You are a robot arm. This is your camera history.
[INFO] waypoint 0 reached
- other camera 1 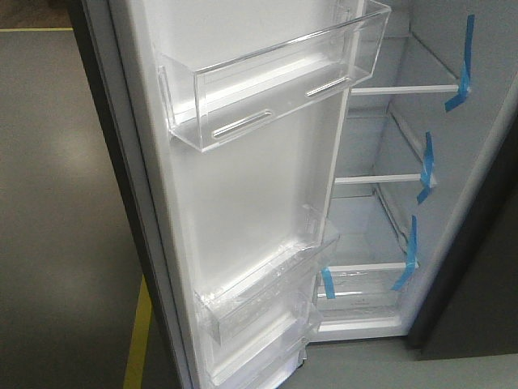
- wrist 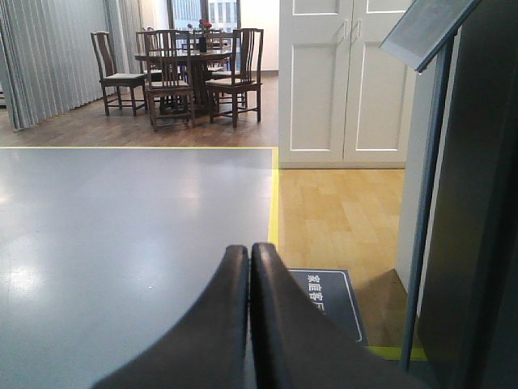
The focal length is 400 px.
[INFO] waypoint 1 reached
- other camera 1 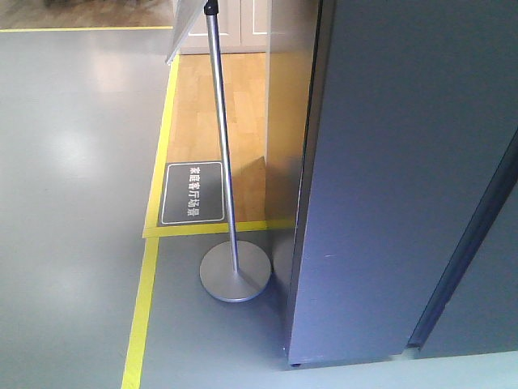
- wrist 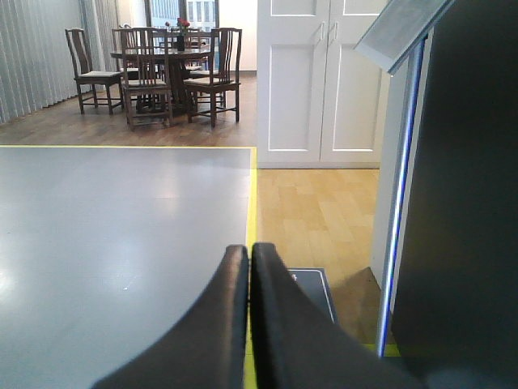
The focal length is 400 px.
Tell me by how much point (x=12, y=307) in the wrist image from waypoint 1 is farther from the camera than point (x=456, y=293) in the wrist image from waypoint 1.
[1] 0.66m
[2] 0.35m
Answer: [1]
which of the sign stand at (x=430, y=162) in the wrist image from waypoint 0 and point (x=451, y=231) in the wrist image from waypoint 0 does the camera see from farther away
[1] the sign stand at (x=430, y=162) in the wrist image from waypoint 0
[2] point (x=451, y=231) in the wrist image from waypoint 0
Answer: [2]
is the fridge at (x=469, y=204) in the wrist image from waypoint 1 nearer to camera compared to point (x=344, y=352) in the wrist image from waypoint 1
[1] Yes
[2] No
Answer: [2]
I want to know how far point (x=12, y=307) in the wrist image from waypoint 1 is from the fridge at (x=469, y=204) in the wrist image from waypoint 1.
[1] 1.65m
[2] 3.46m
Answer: [1]
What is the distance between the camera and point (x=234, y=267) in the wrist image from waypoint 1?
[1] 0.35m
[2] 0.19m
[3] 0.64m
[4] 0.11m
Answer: [4]
